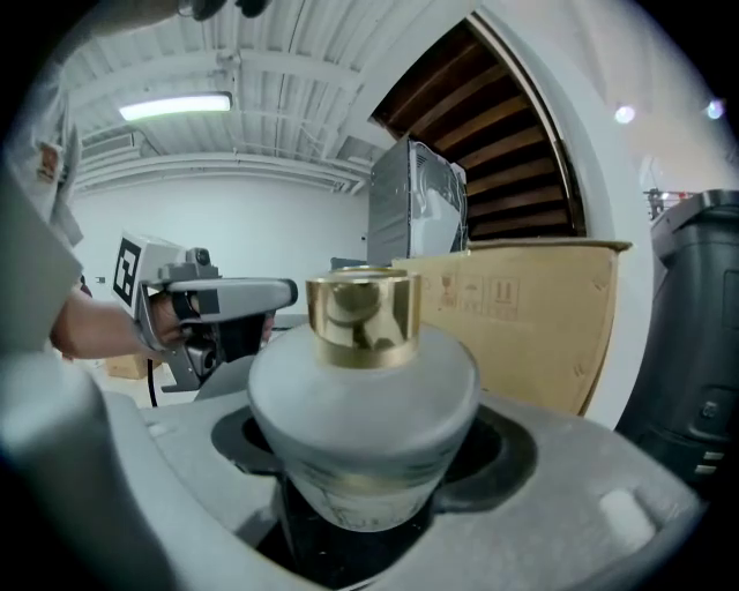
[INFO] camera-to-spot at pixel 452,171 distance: 110 cm.
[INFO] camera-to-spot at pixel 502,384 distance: 25 cm.
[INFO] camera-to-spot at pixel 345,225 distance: 294 cm.
